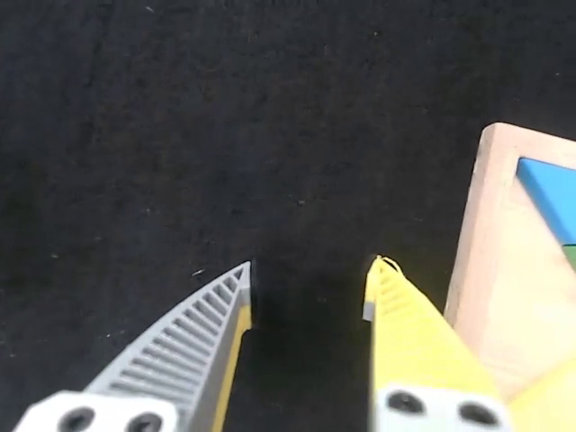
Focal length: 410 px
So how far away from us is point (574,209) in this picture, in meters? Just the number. 0.140
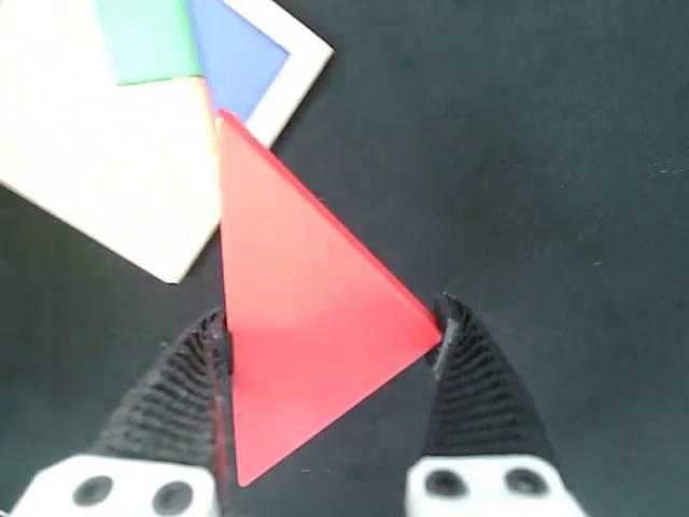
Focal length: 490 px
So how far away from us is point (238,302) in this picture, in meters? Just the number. 0.118
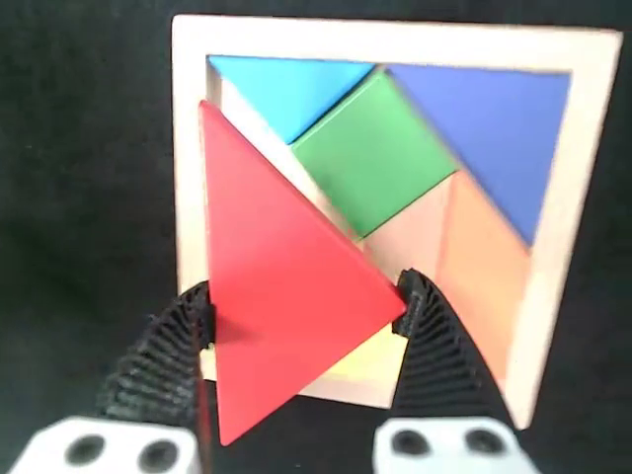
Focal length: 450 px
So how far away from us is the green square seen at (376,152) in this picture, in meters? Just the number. 0.135
